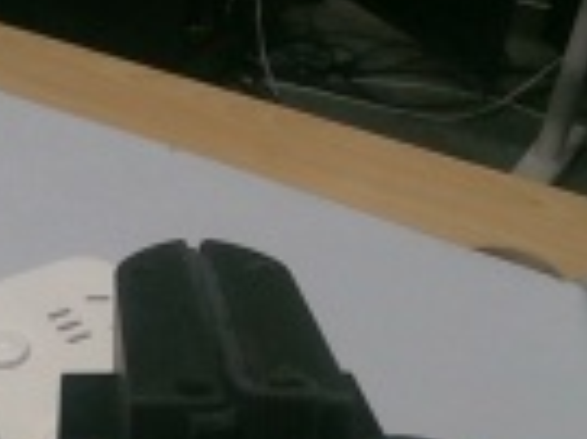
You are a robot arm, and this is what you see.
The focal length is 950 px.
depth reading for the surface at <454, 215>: 17.7 inches
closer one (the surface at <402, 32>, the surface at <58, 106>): the surface at <58, 106>
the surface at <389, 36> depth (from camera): 87.4 inches
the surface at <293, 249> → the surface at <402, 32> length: 74.5 inches
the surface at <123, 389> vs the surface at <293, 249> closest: the surface at <123, 389>
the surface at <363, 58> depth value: 85.6 inches
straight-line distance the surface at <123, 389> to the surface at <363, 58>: 84.0 inches
